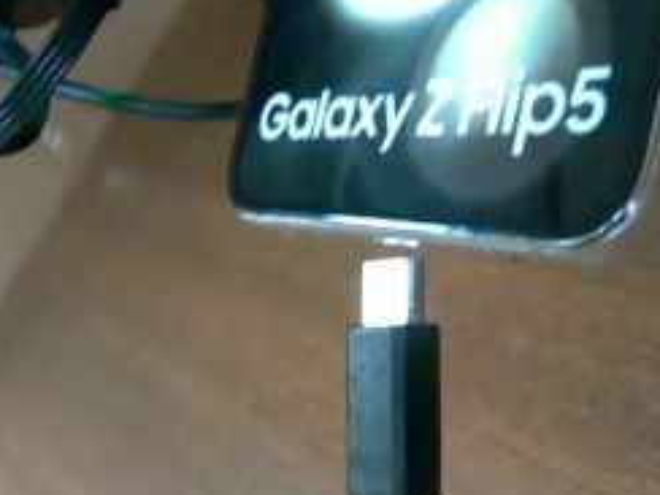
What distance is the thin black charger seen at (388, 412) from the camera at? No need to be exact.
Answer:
about 9 centimeters
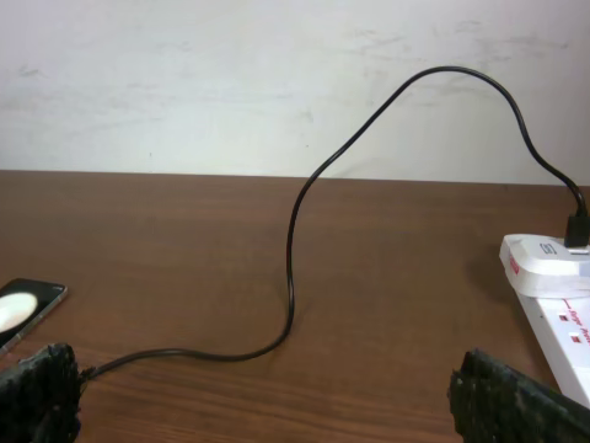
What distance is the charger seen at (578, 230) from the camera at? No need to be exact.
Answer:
about 33 centimeters
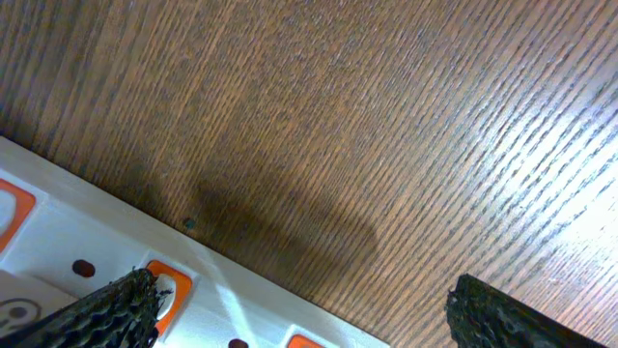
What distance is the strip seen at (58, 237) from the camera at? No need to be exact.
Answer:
about 10 centimeters
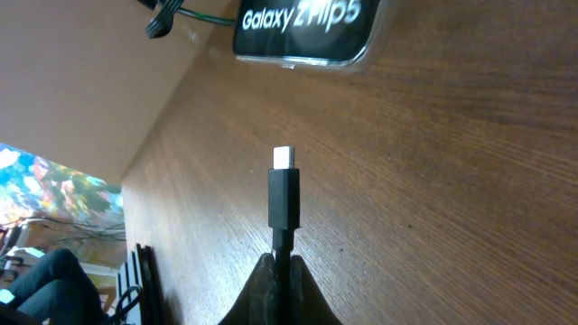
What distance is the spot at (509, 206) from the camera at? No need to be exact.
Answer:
about 15 centimeters
